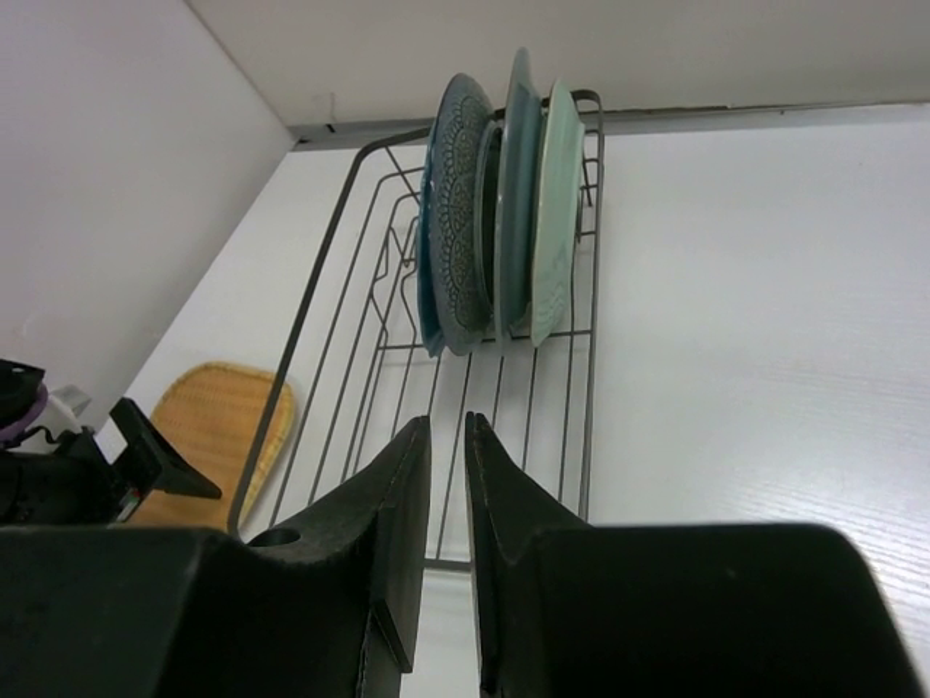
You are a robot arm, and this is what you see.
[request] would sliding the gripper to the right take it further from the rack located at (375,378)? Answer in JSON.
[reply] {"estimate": true}
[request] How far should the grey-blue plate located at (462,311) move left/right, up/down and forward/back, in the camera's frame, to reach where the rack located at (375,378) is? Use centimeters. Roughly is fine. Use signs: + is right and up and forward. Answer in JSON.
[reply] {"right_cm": -9, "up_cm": -5, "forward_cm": 16}
